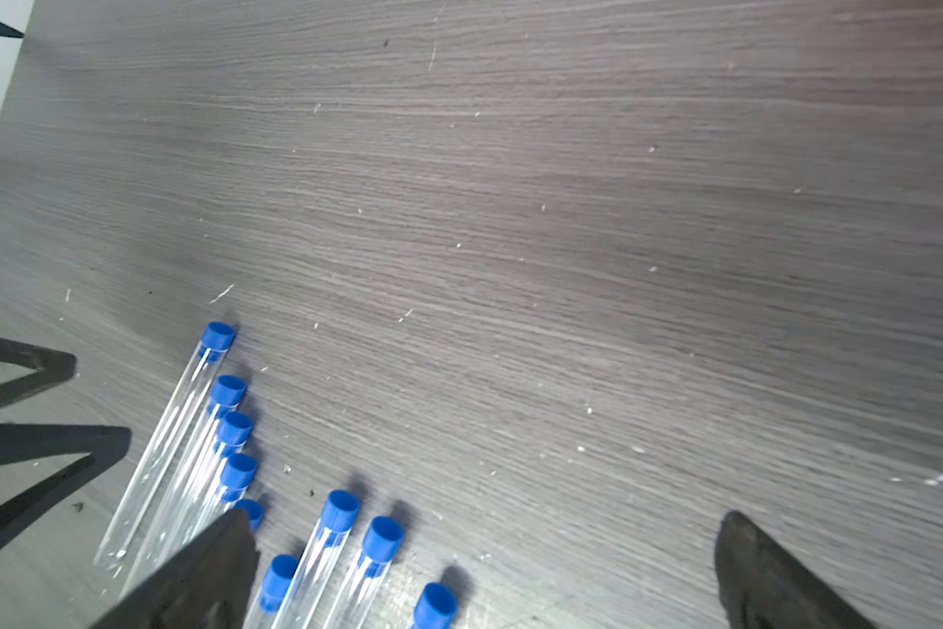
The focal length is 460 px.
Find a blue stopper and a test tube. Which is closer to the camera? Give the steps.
Blue stopper: pixel (342, 503), depth ≈ 21.8 cm
Test tube: pixel (219, 336), depth ≈ 27.8 cm
Depths: 21.8 < 27.8
Answer: blue stopper
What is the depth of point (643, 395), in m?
0.18
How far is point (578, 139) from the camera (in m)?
0.21
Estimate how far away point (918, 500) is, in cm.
13.9
